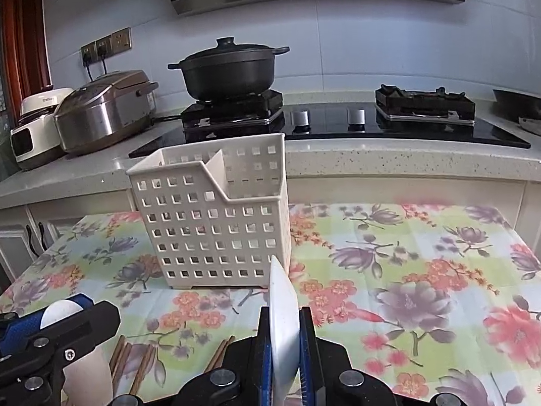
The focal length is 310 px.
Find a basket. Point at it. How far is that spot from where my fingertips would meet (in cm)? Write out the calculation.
Where the fingertips would meet: pixel (283, 327), depth ~ 12.9 cm
Basket: pixel (213, 203), depth ~ 28.0 cm
Forward = object depth - fingertip depth = 28.0 - 12.9 = 15.1 cm
Right of the fingertips ~ -6.3 cm
Down from the fingertips ~ -7.2 cm
Straight-line distance = sqrt(forward**2 + right**2 + down**2) = sqrt(15.1**2 + (-6.3)**2 + (-7.2)**2) = 17.9 cm
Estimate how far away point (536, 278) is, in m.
0.283
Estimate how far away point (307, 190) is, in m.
0.487
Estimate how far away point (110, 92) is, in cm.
68.3
